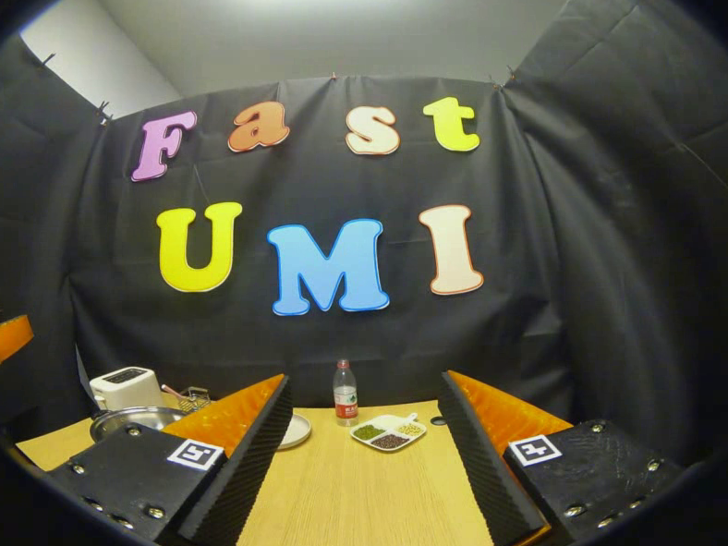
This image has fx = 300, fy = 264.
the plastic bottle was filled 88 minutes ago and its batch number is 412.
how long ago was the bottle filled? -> 88 minutes ago
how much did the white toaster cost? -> can't tell from the photo
Estimate depth: the divided dish at <388, 432>. No need to be exact. -> 64 centimetres.
i need the depth for point <455, 452>
No need to be exact. -> 53 centimetres.
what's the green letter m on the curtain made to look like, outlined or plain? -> the letter m is actually blue, and it has an outline.
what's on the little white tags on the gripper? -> black and white square marker patterns
